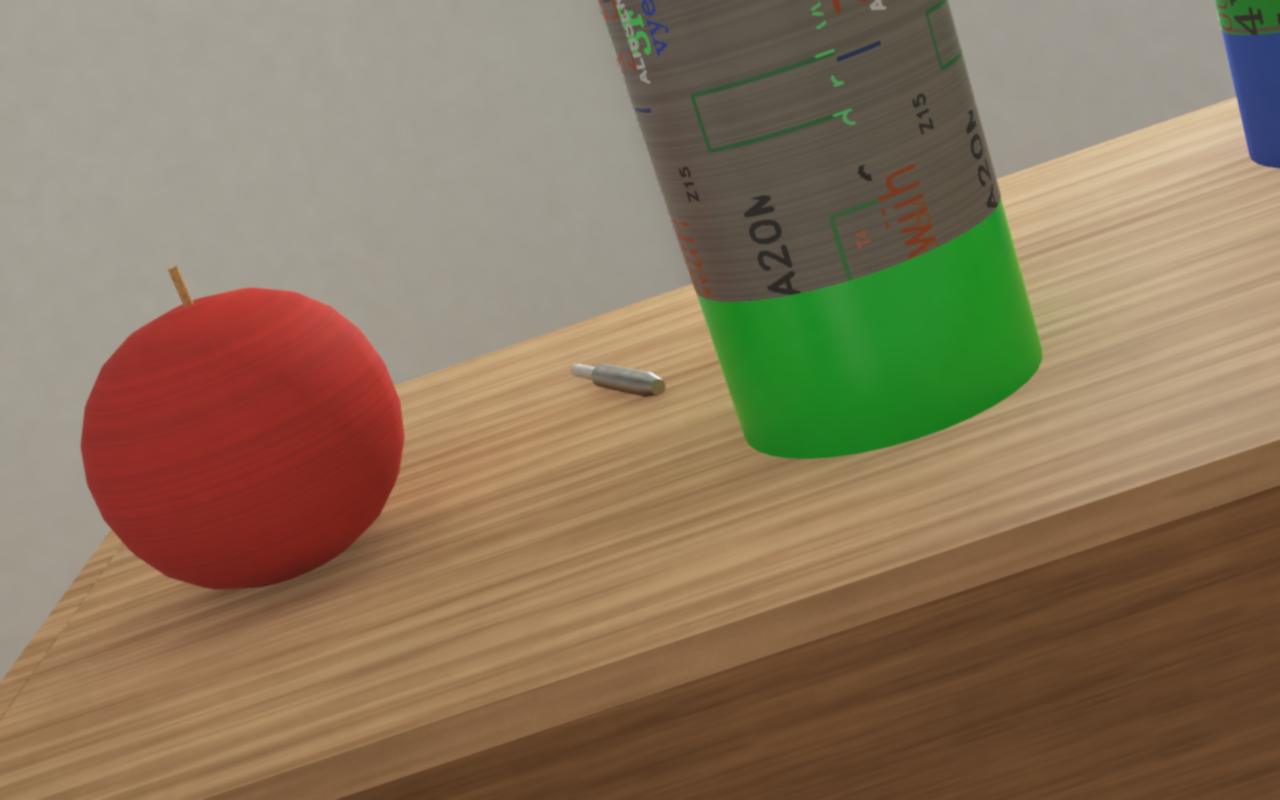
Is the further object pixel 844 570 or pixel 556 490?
pixel 556 490

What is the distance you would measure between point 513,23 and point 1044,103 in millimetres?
1645

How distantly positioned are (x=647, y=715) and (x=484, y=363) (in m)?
0.154

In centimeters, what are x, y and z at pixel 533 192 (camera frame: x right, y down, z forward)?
(-32.7, -63.7, 489.2)

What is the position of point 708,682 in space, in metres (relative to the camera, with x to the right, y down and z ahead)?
(0.026, 0.108, 0.609)

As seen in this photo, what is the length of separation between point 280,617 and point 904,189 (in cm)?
18.0

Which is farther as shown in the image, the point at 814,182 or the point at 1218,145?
the point at 1218,145

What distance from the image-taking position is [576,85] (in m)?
5.010

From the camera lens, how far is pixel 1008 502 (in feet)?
1.027

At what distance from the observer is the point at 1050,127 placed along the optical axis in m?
4.141

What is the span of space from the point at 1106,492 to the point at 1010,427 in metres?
0.047

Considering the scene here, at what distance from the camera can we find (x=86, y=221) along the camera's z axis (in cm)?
394.4

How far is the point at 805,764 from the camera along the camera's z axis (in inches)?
24.45

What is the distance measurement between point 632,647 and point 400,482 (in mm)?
168

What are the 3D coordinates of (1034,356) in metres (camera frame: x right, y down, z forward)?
(0.093, -0.010, 0.375)

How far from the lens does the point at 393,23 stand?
14.935 ft

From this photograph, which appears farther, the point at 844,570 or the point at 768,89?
the point at 768,89

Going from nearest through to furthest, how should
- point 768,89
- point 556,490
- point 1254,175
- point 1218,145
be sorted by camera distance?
point 768,89
point 556,490
point 1254,175
point 1218,145

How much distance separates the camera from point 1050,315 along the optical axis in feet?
1.341

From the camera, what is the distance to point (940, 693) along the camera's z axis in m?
0.616

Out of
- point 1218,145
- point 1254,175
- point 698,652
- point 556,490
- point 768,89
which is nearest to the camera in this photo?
point 698,652

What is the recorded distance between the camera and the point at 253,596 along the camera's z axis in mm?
409

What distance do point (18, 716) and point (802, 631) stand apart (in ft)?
0.655
